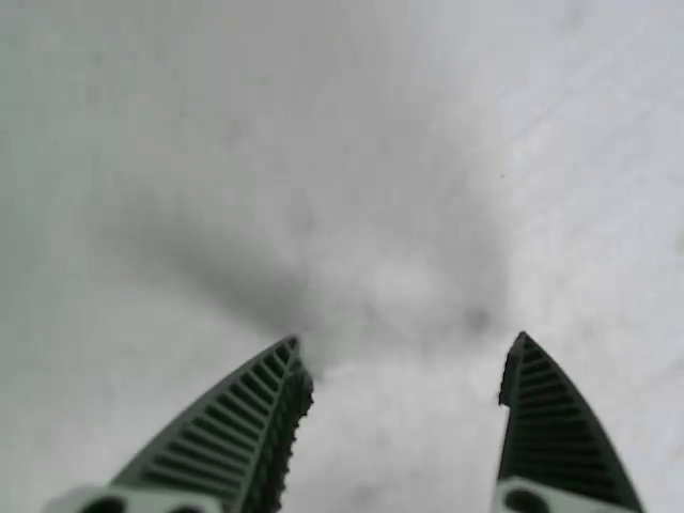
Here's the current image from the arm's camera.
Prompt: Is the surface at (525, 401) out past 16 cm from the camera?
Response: No.

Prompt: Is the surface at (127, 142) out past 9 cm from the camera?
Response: Yes.

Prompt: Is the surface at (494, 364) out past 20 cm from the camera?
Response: No.

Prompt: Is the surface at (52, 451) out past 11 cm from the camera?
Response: Yes.

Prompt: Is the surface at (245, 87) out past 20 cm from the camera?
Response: No.

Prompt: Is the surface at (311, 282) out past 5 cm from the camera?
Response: Yes.

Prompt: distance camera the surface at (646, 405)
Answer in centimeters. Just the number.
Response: 14.4

